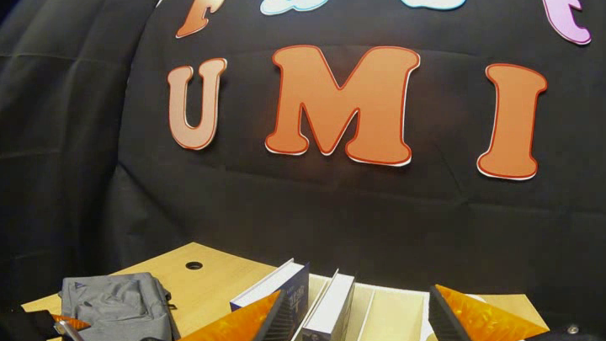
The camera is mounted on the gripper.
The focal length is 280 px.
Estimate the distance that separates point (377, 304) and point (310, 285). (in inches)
4.4 inches
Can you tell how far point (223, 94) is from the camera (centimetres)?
70.7 centimetres
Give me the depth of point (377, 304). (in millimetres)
360 millimetres
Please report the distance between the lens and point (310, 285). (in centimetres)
39.1 centimetres
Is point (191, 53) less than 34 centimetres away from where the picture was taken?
no
